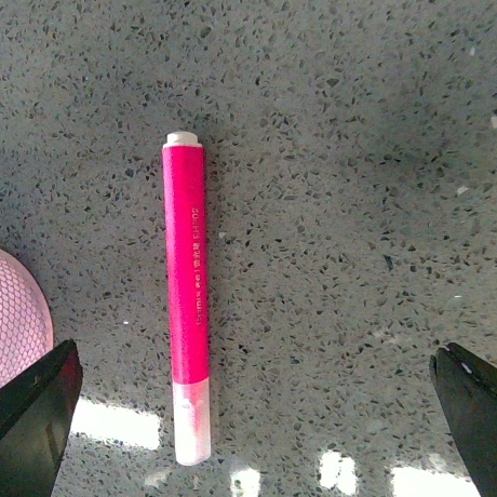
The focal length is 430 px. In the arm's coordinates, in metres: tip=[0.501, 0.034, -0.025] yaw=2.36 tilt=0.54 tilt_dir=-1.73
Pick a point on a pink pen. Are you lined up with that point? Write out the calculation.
Pink pen: pixel (183, 150)
Going straight down, the gripper lands at: (292, 301)
Gap right in the image ≈ -0.039 m
Gap up in the image ≈ 0.055 m
Image right, in the arm's axes = (cos(yaw), sin(yaw)) = (cos(2.36), sin(2.36)) = (-0.710, 0.704)
Image up, in the arm's axes = (-sin(yaw), cos(yaw)) = (-0.704, -0.710)
Move = gap right × image right + gap up × image up = -0.039 × (-0.710, 0.704) + 0.055 × (-0.704, -0.710) = (-0.011, -0.067) m
Target = tip + move = (0.501, 0.034) + (-0.011, -0.067) = (0.490, -0.033) m
Distance to move = √((-0.011)² + (-0.067)²) = 0.068 m
Lined up (within 0.02 m)? 0.068 ≥ 0.02, so no
